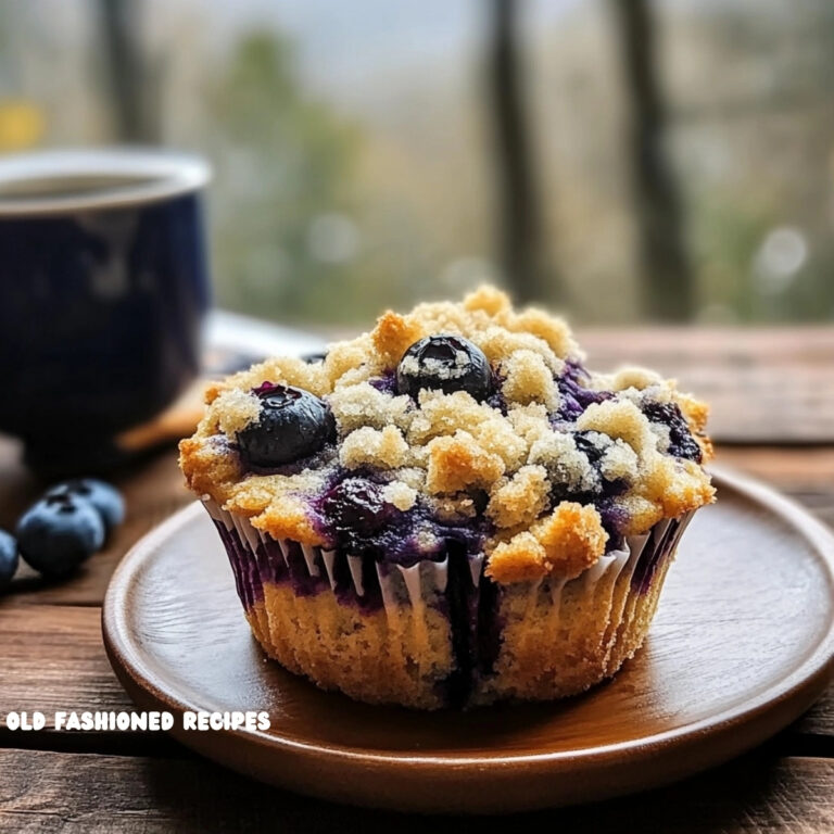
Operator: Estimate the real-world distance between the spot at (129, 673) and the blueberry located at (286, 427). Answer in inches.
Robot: 1.8 inches
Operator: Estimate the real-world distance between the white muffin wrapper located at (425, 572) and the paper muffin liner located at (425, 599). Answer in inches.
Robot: 0.2 inches
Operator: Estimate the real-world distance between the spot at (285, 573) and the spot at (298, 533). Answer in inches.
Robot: 0.6 inches
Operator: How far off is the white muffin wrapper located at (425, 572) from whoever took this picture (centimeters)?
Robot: 26.8 centimeters from the camera.
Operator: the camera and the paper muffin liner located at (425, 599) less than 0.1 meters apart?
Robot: Nope.
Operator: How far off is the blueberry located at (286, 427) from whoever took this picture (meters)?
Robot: 0.279 meters from the camera.
